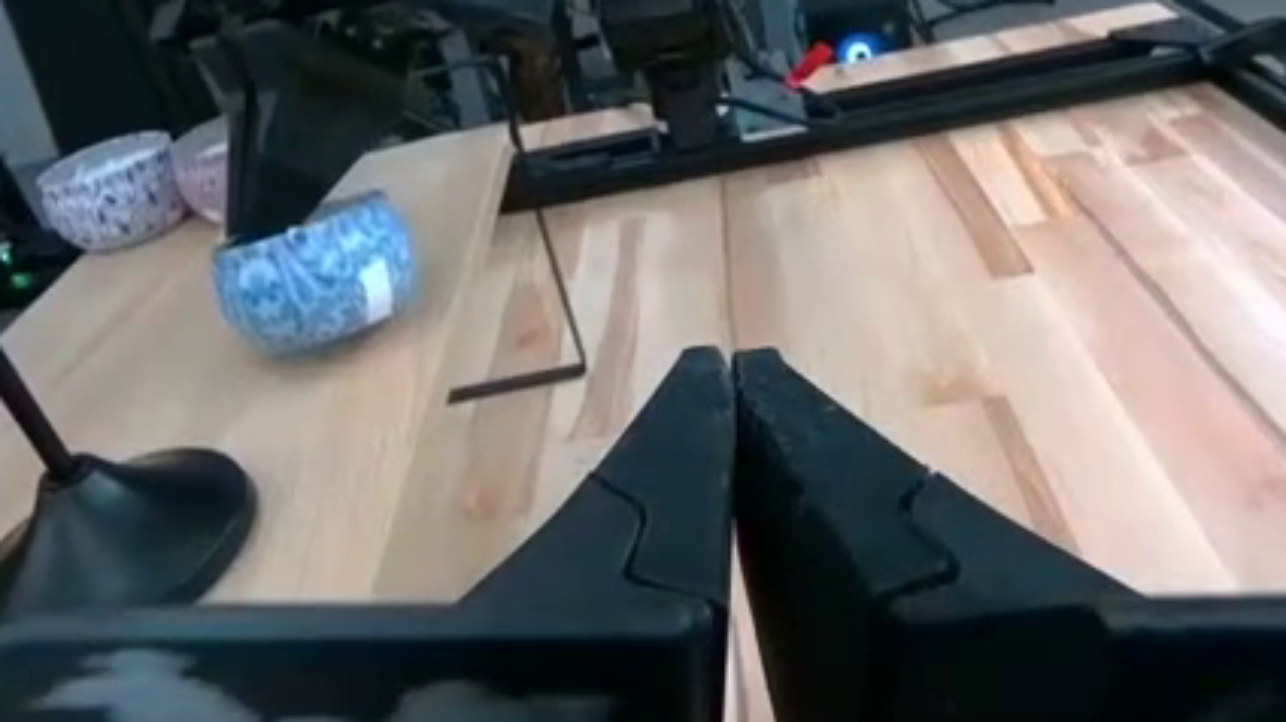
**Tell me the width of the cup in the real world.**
about 3.8 cm

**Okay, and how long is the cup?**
about 6.0 cm

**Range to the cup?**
about 29.4 cm

